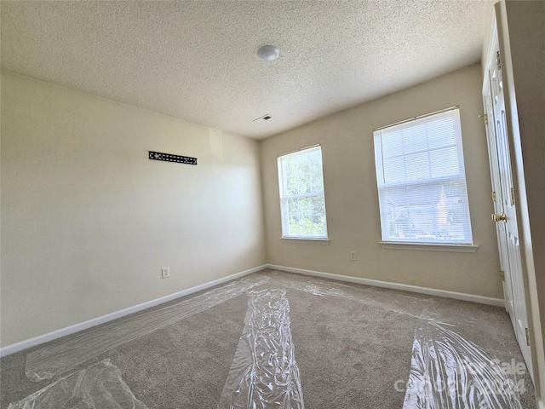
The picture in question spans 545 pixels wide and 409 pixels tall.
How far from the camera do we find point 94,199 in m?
2.51

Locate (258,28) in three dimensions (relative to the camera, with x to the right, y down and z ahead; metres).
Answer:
(-0.11, -1.35, 1.77)

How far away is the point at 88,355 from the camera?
187 centimetres

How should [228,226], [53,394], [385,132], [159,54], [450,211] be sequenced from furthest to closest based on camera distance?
[228,226] > [385,132] > [450,211] > [159,54] > [53,394]

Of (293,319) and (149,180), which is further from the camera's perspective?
(149,180)

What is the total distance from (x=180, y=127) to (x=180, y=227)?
1.44m

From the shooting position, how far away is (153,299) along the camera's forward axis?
2.89 m

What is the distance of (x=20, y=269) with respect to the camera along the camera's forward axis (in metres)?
2.06

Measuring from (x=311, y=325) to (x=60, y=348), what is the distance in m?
2.21

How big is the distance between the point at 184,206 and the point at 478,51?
3701mm

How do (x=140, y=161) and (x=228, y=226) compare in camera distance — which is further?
(x=228, y=226)

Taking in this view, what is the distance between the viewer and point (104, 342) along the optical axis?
6.73 ft

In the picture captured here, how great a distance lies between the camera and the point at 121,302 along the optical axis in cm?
263

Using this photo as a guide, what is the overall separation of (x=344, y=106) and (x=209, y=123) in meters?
2.00

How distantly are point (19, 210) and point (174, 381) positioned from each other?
2.04 meters

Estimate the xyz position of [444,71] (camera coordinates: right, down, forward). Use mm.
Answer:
(1854, -1440, 2498)

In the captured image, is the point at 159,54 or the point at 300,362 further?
the point at 159,54

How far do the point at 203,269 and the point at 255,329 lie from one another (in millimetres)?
1591

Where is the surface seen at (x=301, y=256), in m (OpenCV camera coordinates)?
(0.50, 0.88, 3.91)

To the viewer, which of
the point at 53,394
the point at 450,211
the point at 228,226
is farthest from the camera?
the point at 228,226

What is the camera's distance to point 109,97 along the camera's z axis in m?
2.64

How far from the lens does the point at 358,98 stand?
3012mm

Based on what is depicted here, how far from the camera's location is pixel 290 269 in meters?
4.02
